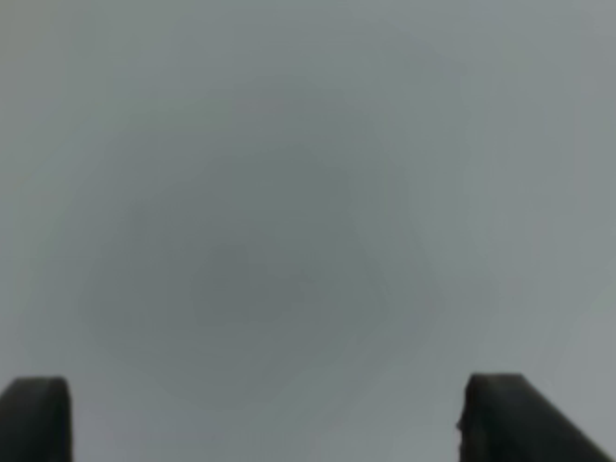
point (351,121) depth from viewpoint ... 48.4 cm
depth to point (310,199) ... 45.8 cm
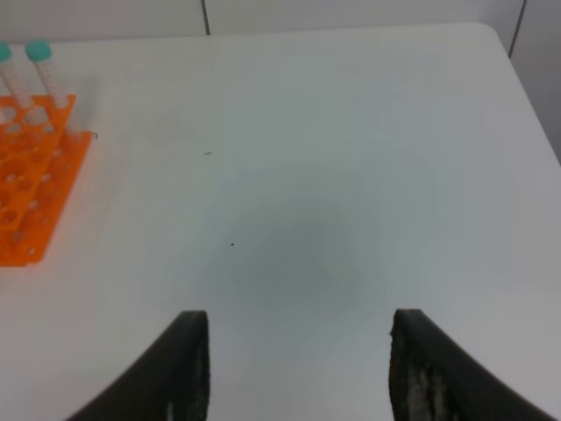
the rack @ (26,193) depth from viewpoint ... 44.2 cm
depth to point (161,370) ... 9.0 cm
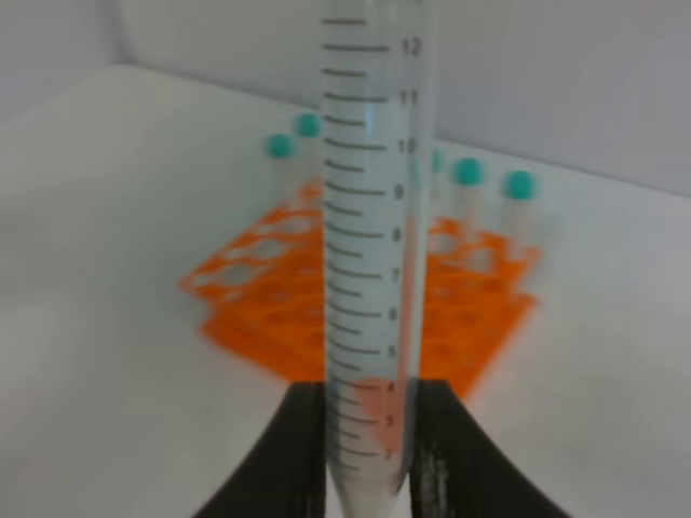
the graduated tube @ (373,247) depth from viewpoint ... 9.8 cm
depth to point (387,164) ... 9.4 cm
